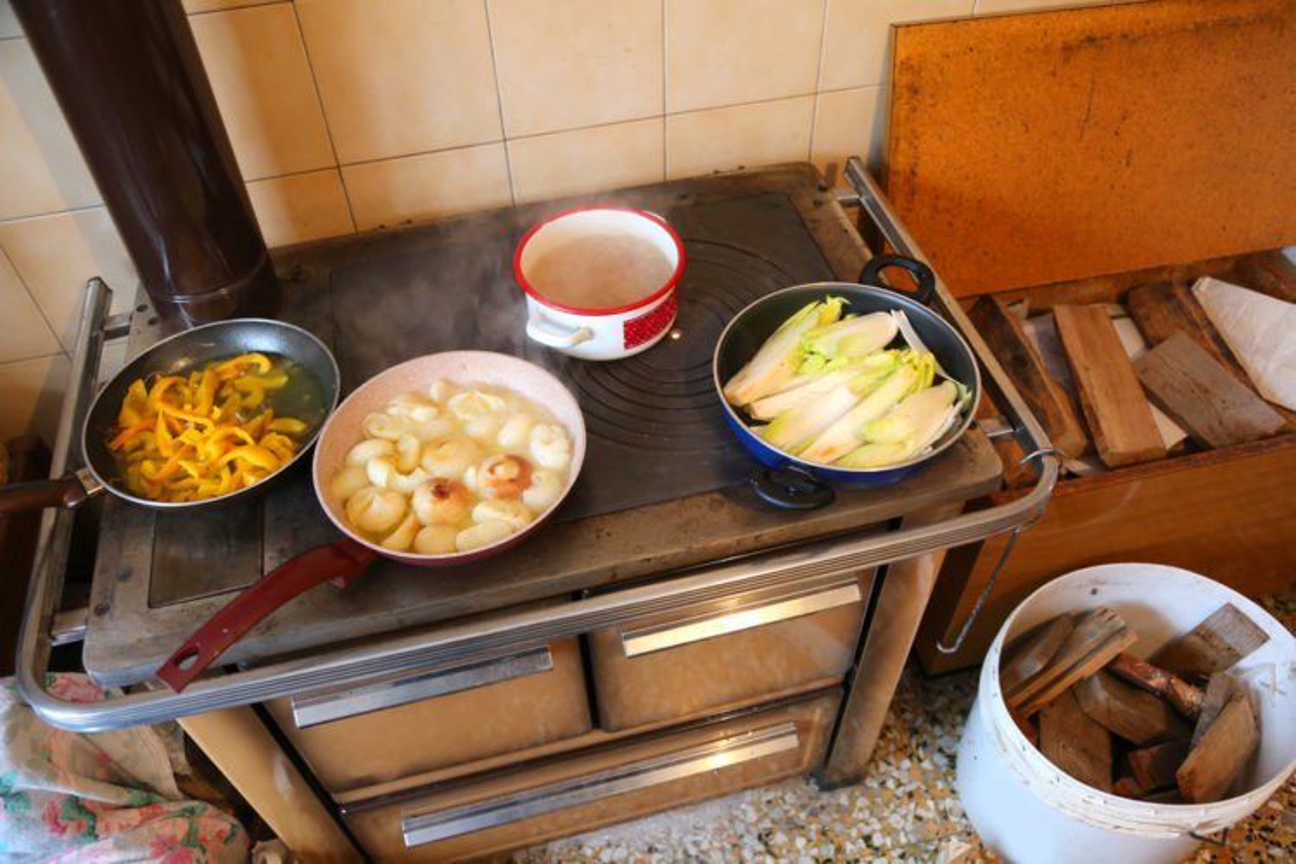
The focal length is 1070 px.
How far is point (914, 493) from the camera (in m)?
0.994
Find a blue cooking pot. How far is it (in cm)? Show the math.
Location: (861, 301)
Edges: (754, 470), (933, 291)
Size in pixels = √((933 − 754)² + (470 − 291)²) = 253 px
Actual size ≈ 25.4 cm
Depth = focal length × actual size / size in pixels = 1070 × 25.4 / 253 = 107.4 cm
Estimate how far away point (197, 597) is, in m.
0.935
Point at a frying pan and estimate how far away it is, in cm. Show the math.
Location: (351, 541)
Edges: (161, 679), (534, 365)
Size in pixels = √((534 − 161)² + (679 − 365)²) = 488 px
Actual size ≈ 44.6 cm
Depth = focal length × actual size / size in pixels = 1070 × 44.6 / 488 = 97.8 cm
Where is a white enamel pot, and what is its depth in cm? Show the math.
Location: (610, 310)
Edges: (522, 289), (678, 279)
Size in pixels = √((678 − 522)² + (289 − 279)²) = 156 px
Actual size ≈ 16.0 cm
Depth = focal length × actual size / size in pixels = 1070 × 16.0 / 156 = 109.7 cm
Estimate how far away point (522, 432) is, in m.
1.019
